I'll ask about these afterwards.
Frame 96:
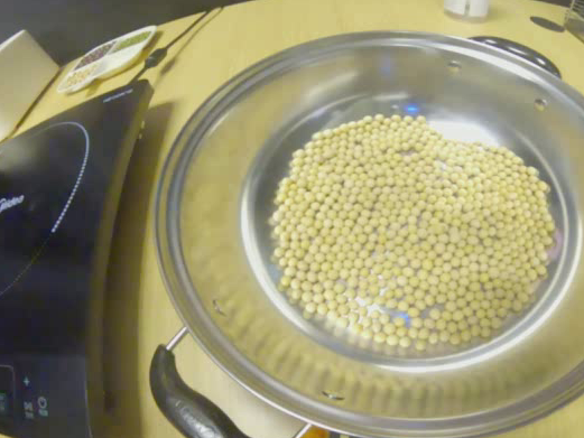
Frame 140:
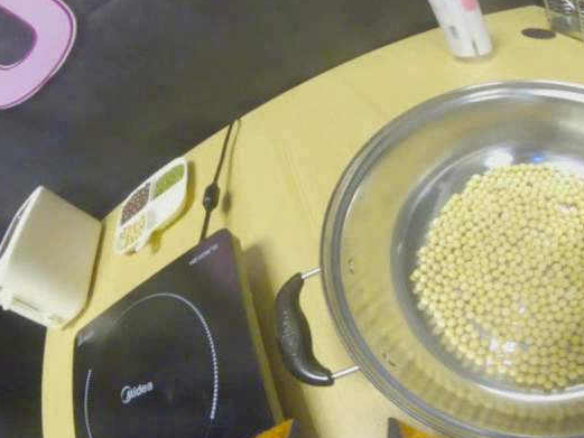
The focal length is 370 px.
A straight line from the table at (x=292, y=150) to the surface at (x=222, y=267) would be 22 cm long.
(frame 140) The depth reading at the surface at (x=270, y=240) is 37 cm.
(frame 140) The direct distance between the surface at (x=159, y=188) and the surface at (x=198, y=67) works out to 22 cm.
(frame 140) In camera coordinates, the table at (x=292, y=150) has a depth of 45 cm.
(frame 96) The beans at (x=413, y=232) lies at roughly 20 cm from the camera.
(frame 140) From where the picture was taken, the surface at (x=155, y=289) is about 32 cm away.
